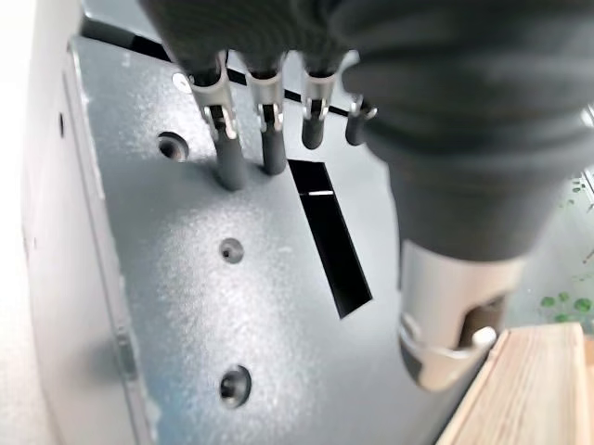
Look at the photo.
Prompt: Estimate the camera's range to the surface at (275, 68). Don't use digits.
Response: four inches

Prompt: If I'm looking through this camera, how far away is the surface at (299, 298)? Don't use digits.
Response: six inches

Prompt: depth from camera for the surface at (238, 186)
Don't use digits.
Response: five inches

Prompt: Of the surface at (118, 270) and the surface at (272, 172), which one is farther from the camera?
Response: the surface at (272, 172)

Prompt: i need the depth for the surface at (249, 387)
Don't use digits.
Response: five inches

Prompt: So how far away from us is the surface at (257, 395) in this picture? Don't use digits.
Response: five inches

